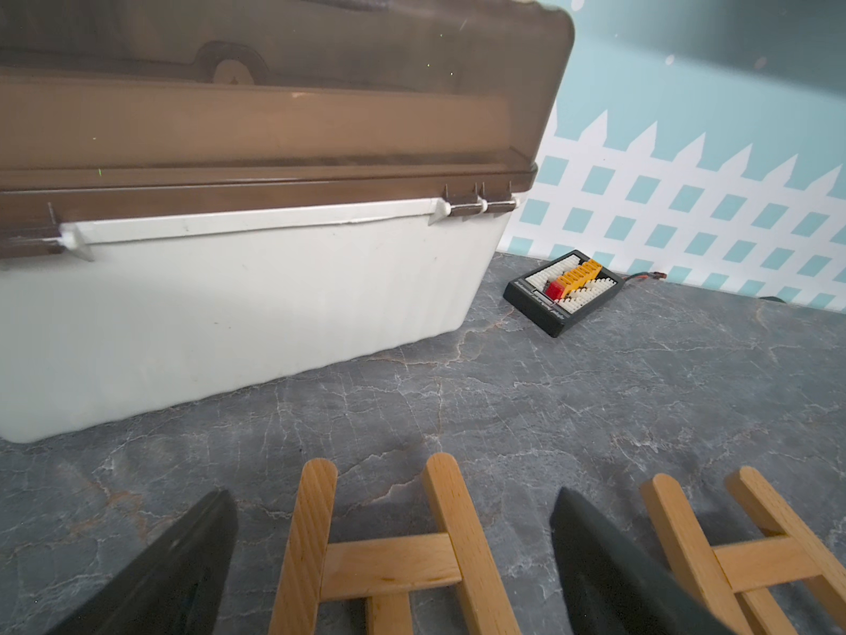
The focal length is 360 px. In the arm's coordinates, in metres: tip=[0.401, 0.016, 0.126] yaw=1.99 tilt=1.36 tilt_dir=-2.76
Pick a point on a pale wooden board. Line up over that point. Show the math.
Pale wooden board: pixel (394, 565)
Where the gripper would land: (354, 608)
Offset right in the image: about 0.016 m
Offset up in the image: about 0.015 m
Image right, in the arm's axes = (cos(yaw), sin(yaw)) = (cos(1.99), sin(1.99)) = (-0.407, 0.913)
Image up, in the arm's axes = (-sin(yaw), cos(yaw)) = (-0.913, -0.407)
Move = offset right * image right + offset up * image up = 0.016 * (-0.407, 0.913) + 0.015 * (-0.913, -0.407) = (-0.020, 0.009) m
Target = tip + move = (0.401, 0.016) + (-0.020, 0.009) = (0.381, 0.025) m
Distance to move = sqrt((-0.020)^2 + 0.009^2) = 0.022 m
Lined up before moving (within 0.02 m)? 0.022 >= 0.02, so no
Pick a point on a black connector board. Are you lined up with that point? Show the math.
Black connector board: pixel (522, 294)
Where the gripper would land: (354, 608)
Offset right in the image: about 0.148 m
Offset up in the image: about 0.242 m
Image right, in the arm's axes = (cos(yaw), sin(yaw)) = (cos(1.99), sin(1.99)) = (-0.407, 0.913)
Image up, in the arm's axes = (-sin(yaw), cos(yaw)) = (-0.913, -0.407)
Move = offset right * image right + offset up * image up = 0.148 * (-0.407, 0.913) + 0.242 * (-0.913, -0.407) = (-0.281, 0.037) m
Target = tip + move = (0.401, 0.016) + (-0.281, 0.037) = (0.120, 0.053) m
Distance to move = sqrt((-0.281)^2 + 0.037^2) = 0.283 m
Lined up (within 0.02 m)? 0.283 >= 0.02, so no
